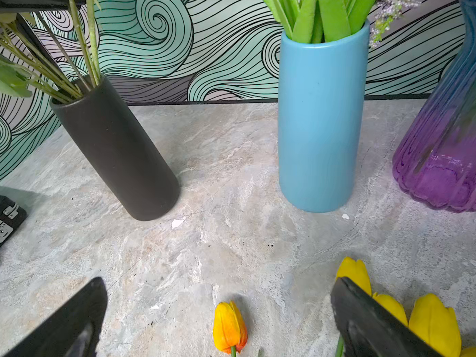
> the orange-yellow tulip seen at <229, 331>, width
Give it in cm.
~3.4 cm.
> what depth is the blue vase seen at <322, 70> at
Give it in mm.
~201 mm.
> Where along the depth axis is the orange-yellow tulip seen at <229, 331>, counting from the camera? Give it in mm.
~234 mm.
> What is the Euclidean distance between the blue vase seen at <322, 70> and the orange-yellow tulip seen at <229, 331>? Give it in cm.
~25.2 cm.
